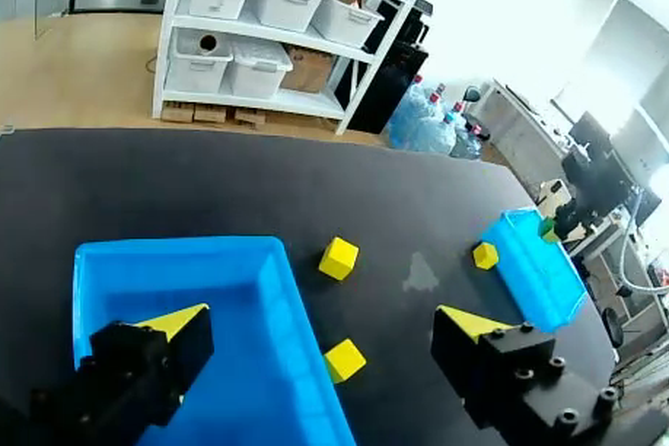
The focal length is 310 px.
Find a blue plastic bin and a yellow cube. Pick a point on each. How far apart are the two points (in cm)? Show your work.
Blue plastic bin: pixel (244, 421), depth ≈ 20.0 cm
Yellow cube: pixel (338, 261), depth ≈ 31.7 cm
Gap across the image ≈ 14.5 cm
Depth gap = 31.7 - 20.0 = 11.7 cm
Distance = √(gap across the image² + depth gap²) = √(14.5² + 11.7²) = 18.6 cm
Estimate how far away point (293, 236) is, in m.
0.351
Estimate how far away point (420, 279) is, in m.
0.383
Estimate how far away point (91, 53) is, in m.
1.514
